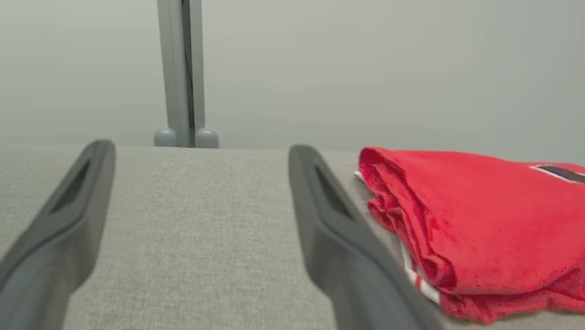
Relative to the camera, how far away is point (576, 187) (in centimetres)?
36.0

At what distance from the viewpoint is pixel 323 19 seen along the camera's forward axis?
63.9 cm

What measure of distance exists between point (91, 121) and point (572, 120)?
2.452 ft

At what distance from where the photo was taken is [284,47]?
2.162 ft

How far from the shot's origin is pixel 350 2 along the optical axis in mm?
629

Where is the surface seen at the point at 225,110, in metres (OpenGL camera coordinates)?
(-0.109, 0.090, -0.710)

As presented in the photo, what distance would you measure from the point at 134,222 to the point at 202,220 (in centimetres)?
5.1

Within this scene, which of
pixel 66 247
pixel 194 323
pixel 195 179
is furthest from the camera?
pixel 195 179

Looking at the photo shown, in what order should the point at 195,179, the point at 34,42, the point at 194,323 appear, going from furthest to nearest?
1. the point at 34,42
2. the point at 195,179
3. the point at 194,323

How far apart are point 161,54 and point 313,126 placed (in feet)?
0.88

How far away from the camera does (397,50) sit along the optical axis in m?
0.67

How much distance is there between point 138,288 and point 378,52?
0.52m

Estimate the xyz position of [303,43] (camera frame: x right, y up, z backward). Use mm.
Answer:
(17, 181, -657)

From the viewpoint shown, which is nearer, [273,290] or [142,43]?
[273,290]

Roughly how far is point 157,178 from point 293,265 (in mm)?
155

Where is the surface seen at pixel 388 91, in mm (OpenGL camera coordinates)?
(141, 113, -699)

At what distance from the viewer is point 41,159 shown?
0.40 meters

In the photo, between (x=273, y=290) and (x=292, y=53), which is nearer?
(x=273, y=290)

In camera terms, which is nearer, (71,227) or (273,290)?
(71,227)

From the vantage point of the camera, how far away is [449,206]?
322mm

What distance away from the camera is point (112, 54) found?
2.117 feet

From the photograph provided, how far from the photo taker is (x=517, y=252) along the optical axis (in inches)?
11.33

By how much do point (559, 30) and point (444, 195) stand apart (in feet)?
1.52
